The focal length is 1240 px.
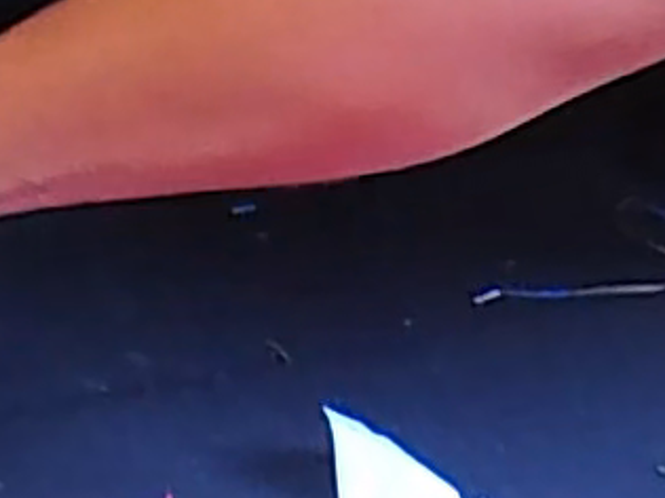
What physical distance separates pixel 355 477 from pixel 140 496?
10.3cm

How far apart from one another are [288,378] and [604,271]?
29.3cm

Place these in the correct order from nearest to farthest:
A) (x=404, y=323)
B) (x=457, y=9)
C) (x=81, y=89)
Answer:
1. (x=457, y=9)
2. (x=81, y=89)
3. (x=404, y=323)

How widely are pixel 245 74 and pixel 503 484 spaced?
1.174 ft

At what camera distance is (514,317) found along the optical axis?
826mm

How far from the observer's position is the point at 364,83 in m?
0.33

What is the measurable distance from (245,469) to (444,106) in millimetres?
330

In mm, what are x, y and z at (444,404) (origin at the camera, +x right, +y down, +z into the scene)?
(62, 87, 713)

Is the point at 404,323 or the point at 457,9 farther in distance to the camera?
the point at 404,323

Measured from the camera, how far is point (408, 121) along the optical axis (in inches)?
13.58

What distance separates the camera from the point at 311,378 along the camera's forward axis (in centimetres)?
71.6

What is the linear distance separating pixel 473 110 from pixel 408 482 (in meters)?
0.30

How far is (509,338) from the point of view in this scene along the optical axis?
0.81 metres

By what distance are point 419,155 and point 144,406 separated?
349mm

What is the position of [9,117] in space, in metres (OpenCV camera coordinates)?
(-0.097, -0.040, 0.363)

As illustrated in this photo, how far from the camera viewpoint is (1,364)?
0.69m

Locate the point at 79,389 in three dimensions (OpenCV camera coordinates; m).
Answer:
(-0.140, 0.077, 0.672)

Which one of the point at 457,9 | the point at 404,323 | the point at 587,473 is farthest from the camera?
the point at 404,323

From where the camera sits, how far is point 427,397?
718mm

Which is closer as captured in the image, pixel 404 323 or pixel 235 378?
pixel 235 378

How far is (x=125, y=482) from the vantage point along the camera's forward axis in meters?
0.60

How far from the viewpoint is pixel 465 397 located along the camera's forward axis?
0.73 m
